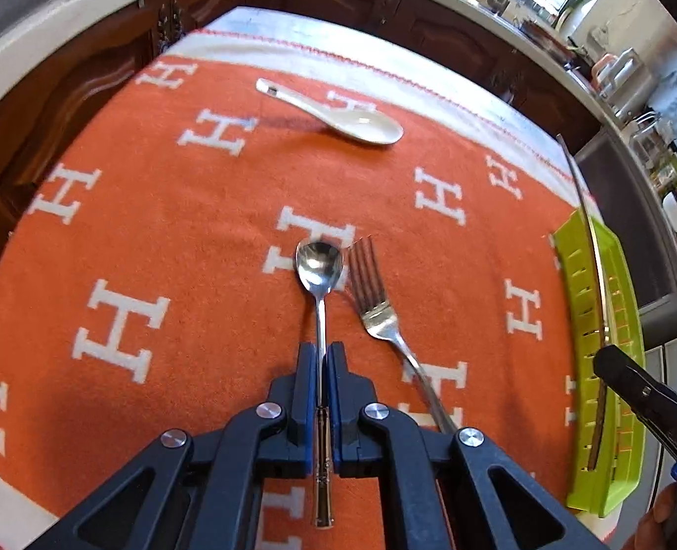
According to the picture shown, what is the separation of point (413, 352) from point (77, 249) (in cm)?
20.2

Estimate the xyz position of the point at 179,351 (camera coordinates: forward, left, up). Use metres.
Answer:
(0.127, 0.075, -0.036)

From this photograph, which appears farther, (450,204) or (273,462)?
(450,204)

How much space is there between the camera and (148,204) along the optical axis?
15.0 cm

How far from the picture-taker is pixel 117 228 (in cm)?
13.9

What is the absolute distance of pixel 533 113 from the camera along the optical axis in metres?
0.701

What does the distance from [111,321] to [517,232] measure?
309 mm

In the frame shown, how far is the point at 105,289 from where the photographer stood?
124 millimetres

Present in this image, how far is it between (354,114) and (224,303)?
182 mm

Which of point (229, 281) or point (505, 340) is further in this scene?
point (505, 340)

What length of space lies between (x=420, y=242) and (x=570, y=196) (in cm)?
32.7

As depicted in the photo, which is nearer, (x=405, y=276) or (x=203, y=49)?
(x=405, y=276)

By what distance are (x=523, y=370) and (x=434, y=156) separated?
190 mm

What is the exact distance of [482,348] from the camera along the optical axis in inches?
7.06

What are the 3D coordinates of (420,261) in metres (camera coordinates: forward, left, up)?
(0.191, -0.053, 0.009)

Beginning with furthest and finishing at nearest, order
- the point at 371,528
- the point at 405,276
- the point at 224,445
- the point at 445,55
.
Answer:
the point at 445,55 > the point at 405,276 > the point at 371,528 > the point at 224,445

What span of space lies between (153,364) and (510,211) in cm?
30.2

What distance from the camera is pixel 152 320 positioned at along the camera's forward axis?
0.128m

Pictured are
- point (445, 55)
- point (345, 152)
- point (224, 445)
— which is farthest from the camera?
point (445, 55)

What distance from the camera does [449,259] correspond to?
0.200 metres

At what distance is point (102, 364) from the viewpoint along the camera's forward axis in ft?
0.360

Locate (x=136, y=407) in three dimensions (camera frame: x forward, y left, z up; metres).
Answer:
(0.108, 0.092, -0.062)

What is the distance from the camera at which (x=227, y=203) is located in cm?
16.6
